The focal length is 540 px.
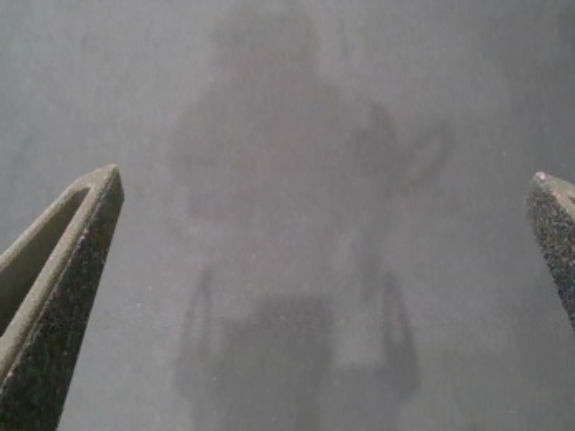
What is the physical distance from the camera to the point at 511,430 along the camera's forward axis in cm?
29.3

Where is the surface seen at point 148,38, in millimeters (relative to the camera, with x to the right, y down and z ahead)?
(-83, -105, 316)

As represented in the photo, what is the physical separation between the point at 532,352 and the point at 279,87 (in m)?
0.206

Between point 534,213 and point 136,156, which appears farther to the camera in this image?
point 136,156

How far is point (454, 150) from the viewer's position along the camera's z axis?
1.017ft

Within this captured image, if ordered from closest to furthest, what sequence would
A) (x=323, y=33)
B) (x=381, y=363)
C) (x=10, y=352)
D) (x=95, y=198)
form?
1. (x=10, y=352)
2. (x=95, y=198)
3. (x=381, y=363)
4. (x=323, y=33)

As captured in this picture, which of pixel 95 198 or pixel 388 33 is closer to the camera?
pixel 95 198

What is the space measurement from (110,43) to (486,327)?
271mm

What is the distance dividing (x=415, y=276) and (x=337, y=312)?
48 millimetres

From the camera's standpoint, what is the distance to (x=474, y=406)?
0.966 feet

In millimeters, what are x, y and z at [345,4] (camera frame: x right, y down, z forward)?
(35, -127, 319)

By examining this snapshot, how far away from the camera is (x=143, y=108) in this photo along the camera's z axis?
31.1 centimetres

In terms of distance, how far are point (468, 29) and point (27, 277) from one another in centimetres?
29.9

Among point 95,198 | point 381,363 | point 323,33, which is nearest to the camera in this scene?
point 95,198

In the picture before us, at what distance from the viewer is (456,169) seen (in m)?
0.309

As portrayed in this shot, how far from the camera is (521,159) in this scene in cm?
31.0

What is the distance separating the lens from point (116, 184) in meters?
0.119

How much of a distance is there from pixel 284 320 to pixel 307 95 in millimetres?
130

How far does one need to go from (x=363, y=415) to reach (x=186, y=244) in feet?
0.441

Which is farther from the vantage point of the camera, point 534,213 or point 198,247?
point 198,247

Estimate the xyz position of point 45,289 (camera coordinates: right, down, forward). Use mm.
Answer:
(-38, 12, 84)

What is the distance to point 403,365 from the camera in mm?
296

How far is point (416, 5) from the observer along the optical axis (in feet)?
1.049
